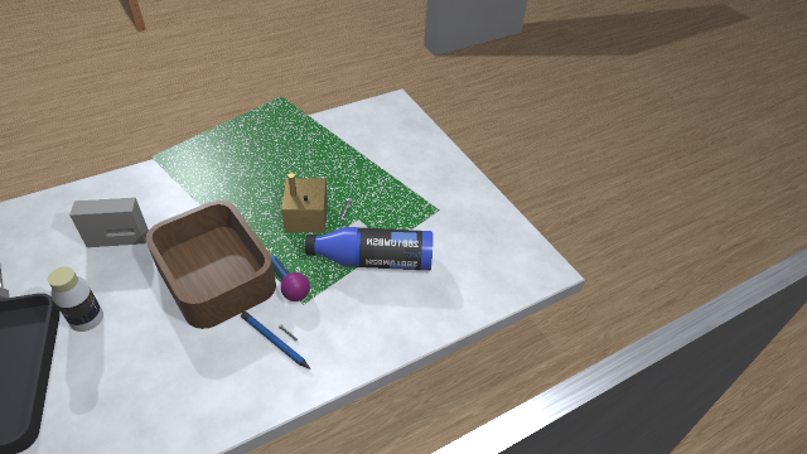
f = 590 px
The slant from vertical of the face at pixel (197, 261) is 90°.
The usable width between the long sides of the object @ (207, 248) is 11.3 cm.
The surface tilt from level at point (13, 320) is 0°.
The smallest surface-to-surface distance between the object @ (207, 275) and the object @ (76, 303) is 8.5 cm.
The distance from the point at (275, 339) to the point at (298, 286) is 7.5 cm.
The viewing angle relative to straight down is 43°.
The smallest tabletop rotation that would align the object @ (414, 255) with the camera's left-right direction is 2°.
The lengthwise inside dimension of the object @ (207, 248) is 14.8 cm.
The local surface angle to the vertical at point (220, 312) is 0°.
